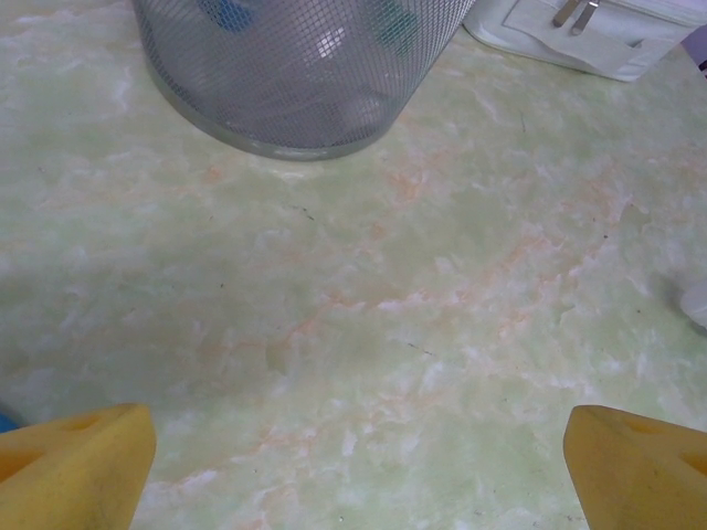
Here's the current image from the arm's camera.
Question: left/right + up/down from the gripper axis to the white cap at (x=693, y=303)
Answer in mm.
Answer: Right by 278 millimeters and down by 131 millimeters.

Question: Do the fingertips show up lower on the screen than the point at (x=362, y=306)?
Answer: Yes.

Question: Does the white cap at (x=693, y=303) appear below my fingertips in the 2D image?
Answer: No.

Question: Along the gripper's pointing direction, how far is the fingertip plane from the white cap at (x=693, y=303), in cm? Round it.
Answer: 23 centimeters.

